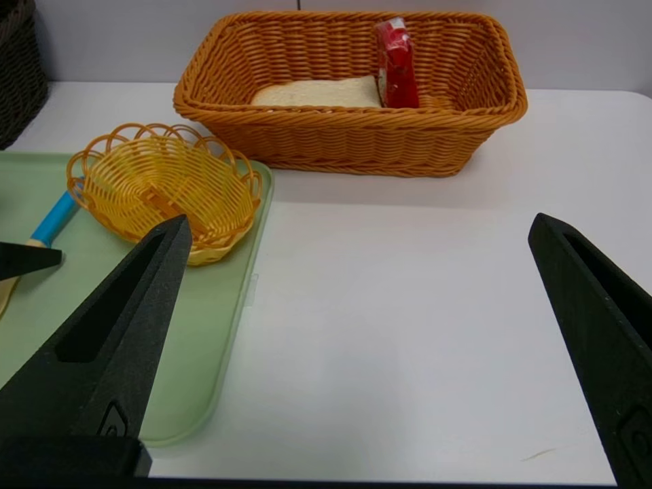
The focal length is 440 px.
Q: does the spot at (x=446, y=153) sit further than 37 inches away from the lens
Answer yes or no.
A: No
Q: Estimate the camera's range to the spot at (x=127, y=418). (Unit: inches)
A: Approx. 3.3 inches
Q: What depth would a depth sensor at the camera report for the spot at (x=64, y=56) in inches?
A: Approx. 21.4 inches
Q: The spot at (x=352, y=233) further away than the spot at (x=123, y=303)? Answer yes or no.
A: Yes
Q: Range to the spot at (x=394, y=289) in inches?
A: Approx. 13.4 inches
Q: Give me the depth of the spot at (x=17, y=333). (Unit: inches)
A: Approx. 12.6 inches
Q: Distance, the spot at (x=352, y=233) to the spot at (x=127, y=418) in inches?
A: Approx. 12.0 inches
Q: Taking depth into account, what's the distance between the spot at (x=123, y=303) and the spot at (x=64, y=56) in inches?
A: Approx. 23.1 inches
